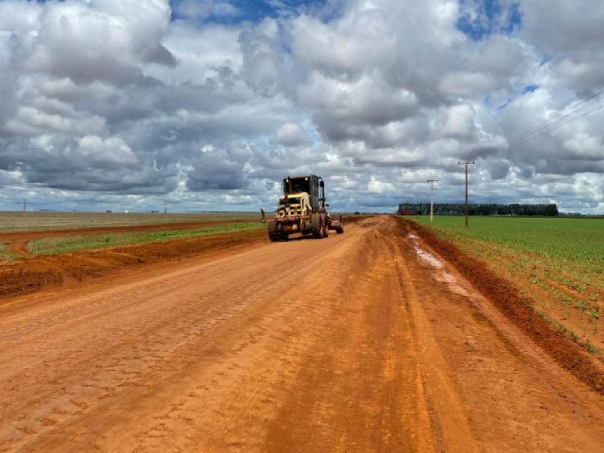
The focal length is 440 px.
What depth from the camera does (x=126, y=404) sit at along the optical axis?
4.46 m

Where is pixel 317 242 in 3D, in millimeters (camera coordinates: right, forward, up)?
(950, 25998, -968)

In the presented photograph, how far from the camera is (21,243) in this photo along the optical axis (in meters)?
30.8

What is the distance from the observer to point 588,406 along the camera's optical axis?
4.78 metres

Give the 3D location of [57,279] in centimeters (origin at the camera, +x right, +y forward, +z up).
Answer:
(-744, 1357, -163)

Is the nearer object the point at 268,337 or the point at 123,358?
the point at 123,358

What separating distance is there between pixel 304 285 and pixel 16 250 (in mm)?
21693

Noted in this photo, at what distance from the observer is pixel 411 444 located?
3827 millimetres

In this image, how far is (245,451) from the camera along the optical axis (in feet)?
12.1

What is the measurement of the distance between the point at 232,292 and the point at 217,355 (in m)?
4.29

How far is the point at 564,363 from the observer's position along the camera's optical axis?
629 cm

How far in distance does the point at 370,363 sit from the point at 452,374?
1.07 meters

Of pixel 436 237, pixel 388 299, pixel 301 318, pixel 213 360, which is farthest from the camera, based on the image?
pixel 436 237

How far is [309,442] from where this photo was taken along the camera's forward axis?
3850 millimetres

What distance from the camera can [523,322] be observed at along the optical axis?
28.5 feet

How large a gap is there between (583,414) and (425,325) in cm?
355

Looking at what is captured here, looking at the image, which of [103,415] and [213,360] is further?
[213,360]

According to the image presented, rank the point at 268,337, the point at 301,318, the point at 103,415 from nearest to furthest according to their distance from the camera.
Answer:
1. the point at 103,415
2. the point at 268,337
3. the point at 301,318

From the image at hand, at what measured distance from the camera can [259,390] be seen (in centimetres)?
490

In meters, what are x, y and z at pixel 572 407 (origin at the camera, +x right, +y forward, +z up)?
(2.99, 4.75, -2.00)

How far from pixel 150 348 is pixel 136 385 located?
1267 millimetres

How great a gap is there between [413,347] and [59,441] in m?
4.78
